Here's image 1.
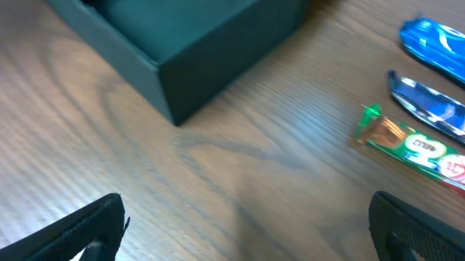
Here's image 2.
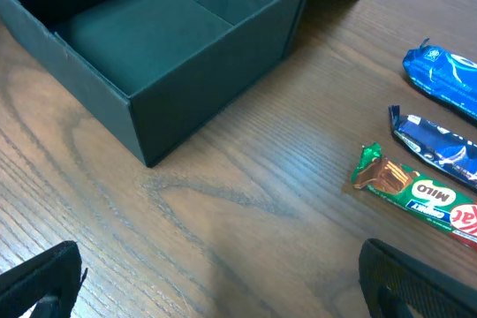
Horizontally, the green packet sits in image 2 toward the right.
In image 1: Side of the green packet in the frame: right.
